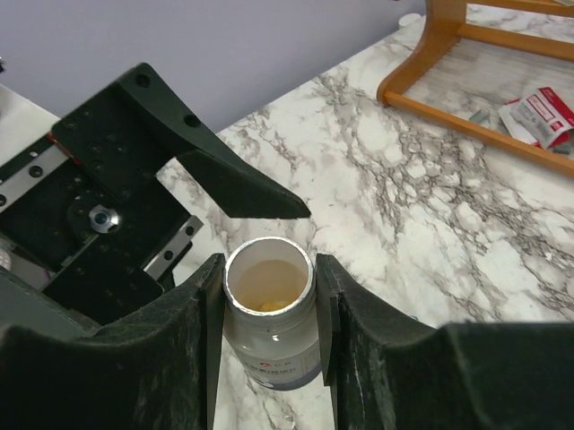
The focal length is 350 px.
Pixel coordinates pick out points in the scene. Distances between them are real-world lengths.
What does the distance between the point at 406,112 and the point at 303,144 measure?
158mm

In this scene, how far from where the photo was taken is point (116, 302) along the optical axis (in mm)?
185

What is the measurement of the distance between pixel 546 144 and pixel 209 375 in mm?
430

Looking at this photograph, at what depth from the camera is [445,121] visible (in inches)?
17.50

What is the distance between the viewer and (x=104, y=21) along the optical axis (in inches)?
19.81

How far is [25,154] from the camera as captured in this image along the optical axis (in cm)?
16.6

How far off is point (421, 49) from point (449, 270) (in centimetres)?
32.8

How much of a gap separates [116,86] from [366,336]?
0.583 feet

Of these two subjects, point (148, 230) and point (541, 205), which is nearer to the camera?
point (148, 230)

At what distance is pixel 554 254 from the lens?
13.40 inches

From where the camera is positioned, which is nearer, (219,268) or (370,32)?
(219,268)

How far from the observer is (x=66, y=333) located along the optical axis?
13.4 cm

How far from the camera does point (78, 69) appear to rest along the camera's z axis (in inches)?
21.05

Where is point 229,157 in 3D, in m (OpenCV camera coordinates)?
(-0.030, -0.030, 0.181)

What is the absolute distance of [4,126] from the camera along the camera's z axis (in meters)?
0.169

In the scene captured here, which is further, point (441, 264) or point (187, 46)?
point (187, 46)

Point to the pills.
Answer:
[266,306]

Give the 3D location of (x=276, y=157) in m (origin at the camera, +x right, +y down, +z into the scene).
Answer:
(-0.019, -0.093, 0.554)
